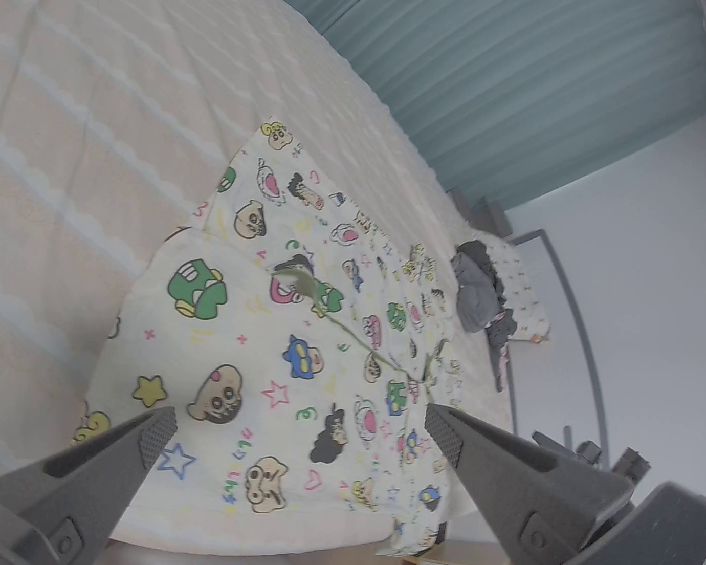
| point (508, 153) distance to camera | 1.543 m |
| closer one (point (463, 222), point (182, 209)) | Point (182, 209) |
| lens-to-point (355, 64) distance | 1.151 m |
